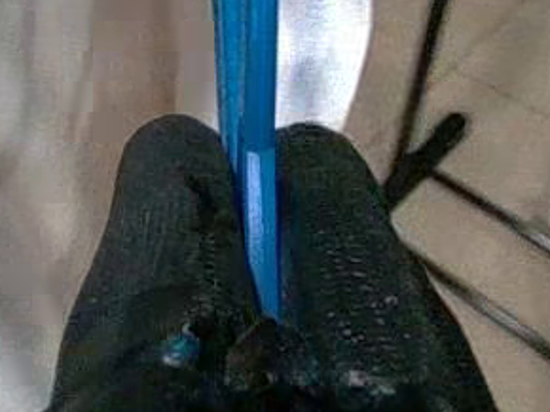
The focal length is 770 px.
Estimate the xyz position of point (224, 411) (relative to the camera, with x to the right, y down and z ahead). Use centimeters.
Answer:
(-0.4, 1.5, 6.0)

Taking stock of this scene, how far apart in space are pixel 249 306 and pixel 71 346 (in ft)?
0.052

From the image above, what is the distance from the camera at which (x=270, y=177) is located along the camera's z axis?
3.06 inches

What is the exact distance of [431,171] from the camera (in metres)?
1.114

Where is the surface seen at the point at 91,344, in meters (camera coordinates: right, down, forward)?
(-0.015, 0.011, 0.064)

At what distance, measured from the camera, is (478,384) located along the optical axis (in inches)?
2.68

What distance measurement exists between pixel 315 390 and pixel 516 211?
1073mm

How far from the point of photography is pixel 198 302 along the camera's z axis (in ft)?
0.204

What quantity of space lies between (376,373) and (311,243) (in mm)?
14

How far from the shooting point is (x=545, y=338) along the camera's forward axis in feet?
3.219

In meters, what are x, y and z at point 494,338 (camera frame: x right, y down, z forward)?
(0.259, 0.155, 0.980)

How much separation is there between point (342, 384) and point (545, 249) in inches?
41.16

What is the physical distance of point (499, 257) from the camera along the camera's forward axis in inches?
41.15

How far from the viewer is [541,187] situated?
110.2 cm

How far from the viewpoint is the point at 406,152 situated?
1.045 metres

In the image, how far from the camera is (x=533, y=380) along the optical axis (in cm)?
95.6
